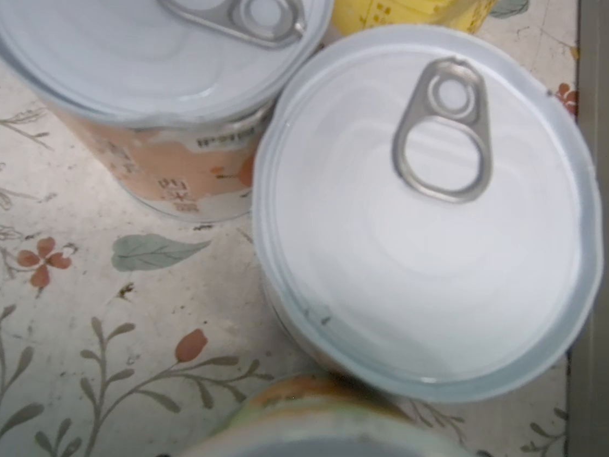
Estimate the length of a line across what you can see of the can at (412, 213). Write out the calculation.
Real size ~ 7.6 cm
Edge pixels: (254, 213), (601, 213)
Apparent size = 601 - 254 = 347 px
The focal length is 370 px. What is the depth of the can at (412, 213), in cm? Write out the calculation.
Distance from the camera = focal length * real size / apparent size = 370 * 7.6 / 347 = 8.1 cm
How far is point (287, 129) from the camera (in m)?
0.08
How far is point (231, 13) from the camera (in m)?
0.08
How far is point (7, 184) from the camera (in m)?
0.12
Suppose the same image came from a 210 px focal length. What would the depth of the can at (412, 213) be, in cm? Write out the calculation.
Distance from the camera = focal length * real size / apparent size = 210 * 7.6 / 347 = 4.6 cm
